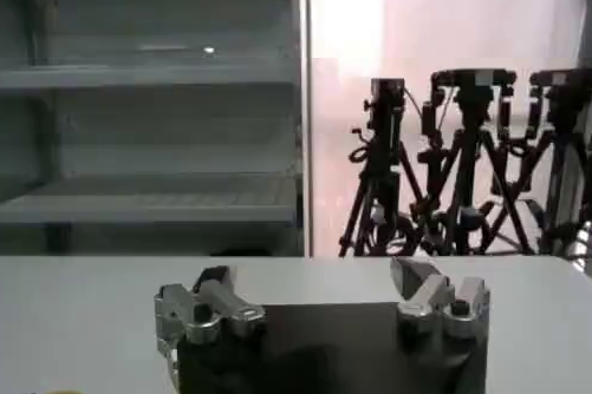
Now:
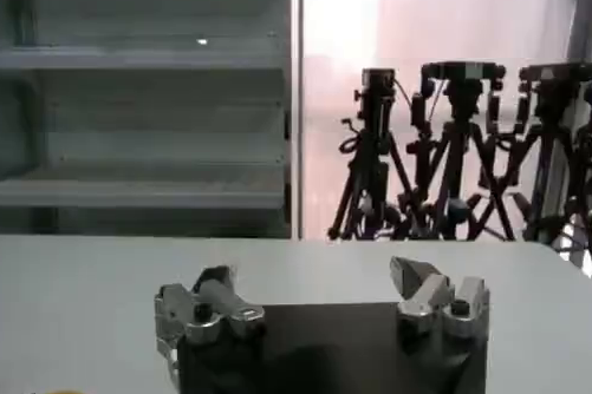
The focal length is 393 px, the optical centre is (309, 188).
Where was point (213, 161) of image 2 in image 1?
[223, 172]
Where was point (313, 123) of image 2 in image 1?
[323, 133]
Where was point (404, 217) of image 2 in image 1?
[416, 226]
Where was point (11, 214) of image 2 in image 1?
[25, 229]
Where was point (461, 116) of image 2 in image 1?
[472, 123]
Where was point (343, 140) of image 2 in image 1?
[352, 150]
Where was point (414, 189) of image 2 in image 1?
[425, 197]
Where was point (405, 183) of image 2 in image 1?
[417, 192]
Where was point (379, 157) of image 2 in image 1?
[391, 167]
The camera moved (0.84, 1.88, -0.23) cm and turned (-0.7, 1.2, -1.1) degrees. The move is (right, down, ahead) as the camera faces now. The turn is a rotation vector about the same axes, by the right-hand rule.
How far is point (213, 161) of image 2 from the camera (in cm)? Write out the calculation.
Match in image 1: (223, 172)
Lens distortion: small
Corrected for the turn = (223, 172) rotated by (0.7, -1.2, 1.1) degrees = (215, 165)
Disparity in y = 165 − 161 = 4 px, too small to triangulate
Estimated depth ≈ 138.7 cm
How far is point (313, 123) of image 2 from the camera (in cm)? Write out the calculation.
Match in image 1: (323, 133)
Lens distortion: small
Corrected for the turn = (323, 133) rotated by (0.7, -1.2, 1.1) degrees = (316, 128)
Disparity in y = 128 − 123 = 5 px, too small to triangulate
Estimated depth ≈ 136.7 cm
